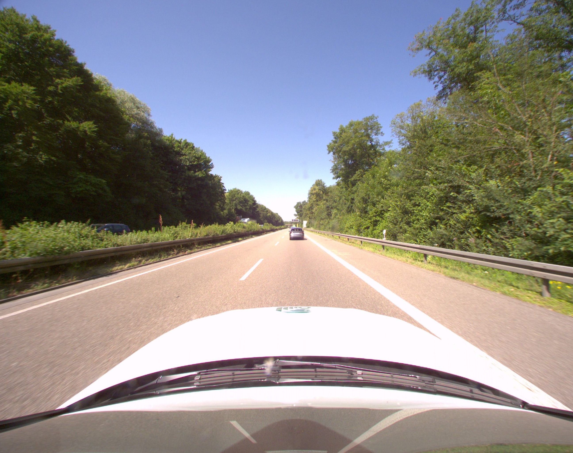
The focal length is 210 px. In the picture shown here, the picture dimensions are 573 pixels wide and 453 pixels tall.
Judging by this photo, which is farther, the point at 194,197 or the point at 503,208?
the point at 194,197

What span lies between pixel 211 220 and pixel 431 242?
59.8 meters

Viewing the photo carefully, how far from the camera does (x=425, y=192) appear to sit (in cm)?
1238

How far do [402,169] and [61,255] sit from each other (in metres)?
16.6

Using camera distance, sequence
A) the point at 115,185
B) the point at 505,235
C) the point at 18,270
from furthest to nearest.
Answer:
the point at 115,185 > the point at 505,235 > the point at 18,270

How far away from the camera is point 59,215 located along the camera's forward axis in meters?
21.9

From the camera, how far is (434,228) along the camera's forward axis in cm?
984

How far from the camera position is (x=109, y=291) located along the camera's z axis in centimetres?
515

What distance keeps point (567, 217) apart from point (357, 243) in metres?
13.1

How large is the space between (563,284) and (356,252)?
803cm

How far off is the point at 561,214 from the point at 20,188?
35291 millimetres

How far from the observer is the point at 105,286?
5644 millimetres

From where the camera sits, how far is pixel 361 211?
24117mm

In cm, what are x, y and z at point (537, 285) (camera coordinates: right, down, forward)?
(594, 142, 515)

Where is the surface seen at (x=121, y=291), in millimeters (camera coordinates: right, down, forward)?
(-4047, 1567, 5145)

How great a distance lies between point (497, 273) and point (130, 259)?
42.6 feet

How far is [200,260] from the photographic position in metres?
10.1

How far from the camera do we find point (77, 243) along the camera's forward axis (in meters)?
6.89

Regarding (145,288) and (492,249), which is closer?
(145,288)

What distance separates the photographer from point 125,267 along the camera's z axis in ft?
26.2

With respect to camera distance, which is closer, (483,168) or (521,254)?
(521,254)

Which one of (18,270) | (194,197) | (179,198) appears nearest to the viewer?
(18,270)

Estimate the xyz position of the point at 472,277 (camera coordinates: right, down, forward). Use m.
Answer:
(5.06, 1.43, 5.97)
